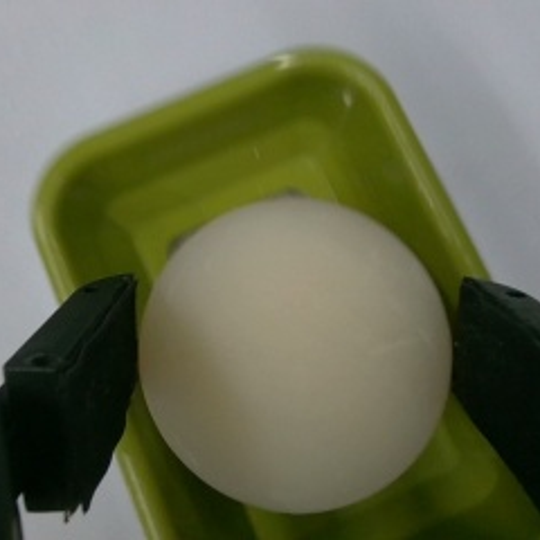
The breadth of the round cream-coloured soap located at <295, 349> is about 5.4 centimetres.
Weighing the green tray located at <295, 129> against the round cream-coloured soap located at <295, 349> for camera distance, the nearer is the round cream-coloured soap.
